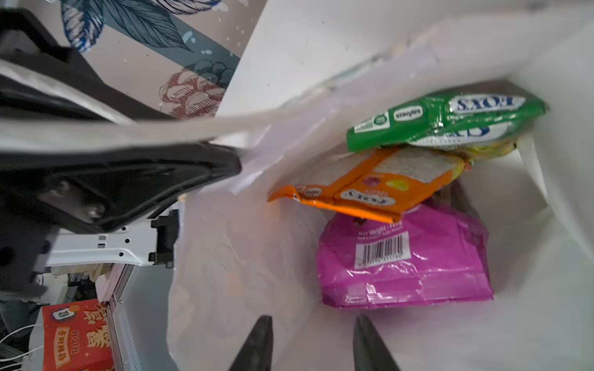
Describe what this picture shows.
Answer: A white bag or liner holds green, orange and purple packets, with black gripper parts at the edges and a red patterned item in the lower left.
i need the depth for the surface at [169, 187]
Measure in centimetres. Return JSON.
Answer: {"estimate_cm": 12.8}
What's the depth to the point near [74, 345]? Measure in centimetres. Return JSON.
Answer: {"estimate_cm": 78.1}
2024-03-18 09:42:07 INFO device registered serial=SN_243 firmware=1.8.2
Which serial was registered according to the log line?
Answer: The registered serial was SN_243.
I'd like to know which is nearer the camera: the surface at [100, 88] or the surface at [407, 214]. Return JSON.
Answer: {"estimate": "surface at [100, 88]"}
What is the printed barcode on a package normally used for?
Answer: It is scanned to identify the product, for example at a checkout.
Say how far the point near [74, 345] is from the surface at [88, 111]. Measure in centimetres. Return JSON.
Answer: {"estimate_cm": 96.9}
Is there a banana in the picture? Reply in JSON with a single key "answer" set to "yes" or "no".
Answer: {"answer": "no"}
